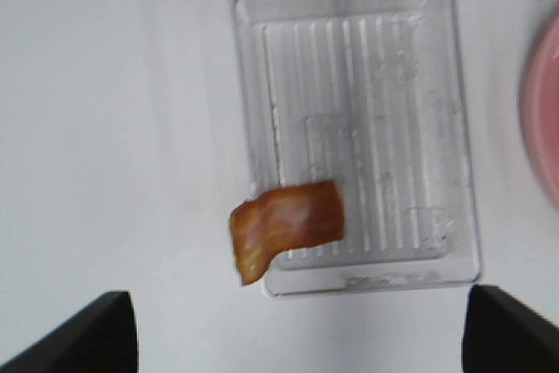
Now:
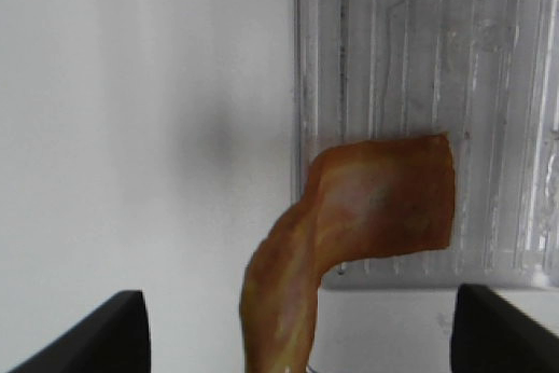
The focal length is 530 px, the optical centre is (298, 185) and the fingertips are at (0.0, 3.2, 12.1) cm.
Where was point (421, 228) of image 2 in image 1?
[328, 228]
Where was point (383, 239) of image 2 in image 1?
[309, 237]
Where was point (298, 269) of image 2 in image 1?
[255, 227]
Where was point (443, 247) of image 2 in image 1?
[341, 238]
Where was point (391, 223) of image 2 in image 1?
[312, 228]
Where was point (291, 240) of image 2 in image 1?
[250, 212]
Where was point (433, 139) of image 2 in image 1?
[327, 183]
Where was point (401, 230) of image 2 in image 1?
[317, 231]
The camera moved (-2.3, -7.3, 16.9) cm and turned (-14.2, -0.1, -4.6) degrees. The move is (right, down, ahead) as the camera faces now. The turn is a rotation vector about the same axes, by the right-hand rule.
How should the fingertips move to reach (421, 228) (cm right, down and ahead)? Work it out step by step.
Same point in image 1: (328, 228)
Lens distortion: small
Corrected for the turn = (328, 228) rotated by (14.2, 0.1, 4.6) degrees = (331, 98)
Disparity in y = 98 - 228 = -130 px
Pixels from centre = 98 - 185 = -87 px
Depth = (focal length * move down - pixels from centre * move ahead) / disparity = (530 * (-7.3) - (-87) * 16.9) / (-130) = (-3869 - (-1470.3)) / (-130) = -2398.7 / (-130) = 18.5 cm
Right of the camera = (x - centre x) * depth / focal length = (421 - 298) * 18.5 / 530 = 4.3 cm
Down from the camera = (y - centre y) * depth / focal length = (228 - 185) * 18.5 / 530 = 1.5 cm
Offset = (right, down, depth) - fingertips = (4.3, 1.5, 18.5) - (0.0, 3.2, 12.1) = (4.3, -1.7, 6.4) cm
Would the fingertips close on that exact spot? no
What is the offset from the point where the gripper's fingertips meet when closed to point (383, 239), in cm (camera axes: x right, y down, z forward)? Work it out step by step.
Same point in image 1: (309, 237)
Lens distortion: small
Corrected for the turn = (309, 237) rotated by (14.2, 0.1, 4.6) degrees = (311, 106)
Disparity in y = 106 - 239 = -133 px
Pixels from centre = 106 - 185 = -79 px
Depth = (focal length * move down - pixels from centre * move ahead) / disparity = (530 * (-7.3) - (-79) * 16.9) / (-133) = (-3869 - (-1335.1)) / (-133) = -2533.9 / (-133) = 19.1 cm
Right of the camera = (x - centre x) * depth / focal length = (383 - 298) * 19.1 / 530 = 3.1 cm
Down from the camera = (y - centre y) * depth / focal length = (239 - 185) * 19.1 / 530 = 1.9 cm
Offset = (right, down, depth) - fingertips = (3.1, 1.9, 19.1) - (0.0, 3.2, 12.1) = (3.1, -1.3, 7.0) cm
Would the fingertips close on that exact spot? no
